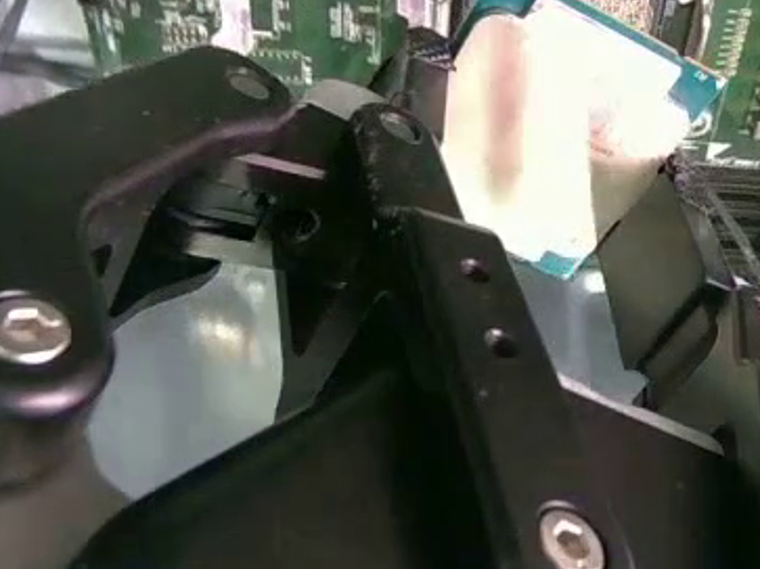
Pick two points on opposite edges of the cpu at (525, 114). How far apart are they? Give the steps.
Physical size ≈ 3.9 cm
Opposite edges: (448, 71), (638, 178)
Size in the image = √((638 - 448)² + (178 - 71)²) = 218 px
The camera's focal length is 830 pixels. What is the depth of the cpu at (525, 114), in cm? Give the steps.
Distance from the camera = focal length × physical size / size in the image = 830 × 3.9 / 218 = 14.8 cm
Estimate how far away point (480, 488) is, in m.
0.063
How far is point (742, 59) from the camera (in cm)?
25.1
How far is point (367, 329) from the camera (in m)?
0.092
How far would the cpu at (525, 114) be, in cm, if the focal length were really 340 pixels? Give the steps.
Distance from the camera = focal length × physical size / size in the image = 340 × 3.9 / 218 = 6.1 cm
